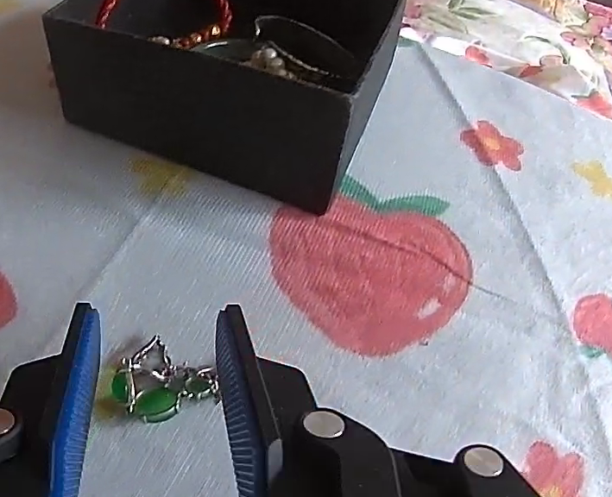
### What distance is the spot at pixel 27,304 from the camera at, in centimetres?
roughly 16.0 cm

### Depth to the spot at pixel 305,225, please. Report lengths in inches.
roughly 8.0 in

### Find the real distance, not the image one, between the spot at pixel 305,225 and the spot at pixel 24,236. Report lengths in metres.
roughly 0.106 m

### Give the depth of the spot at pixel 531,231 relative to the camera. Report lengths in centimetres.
roughly 22.0 cm

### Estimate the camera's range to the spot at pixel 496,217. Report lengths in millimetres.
roughly 222 mm

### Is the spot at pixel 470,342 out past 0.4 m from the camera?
no

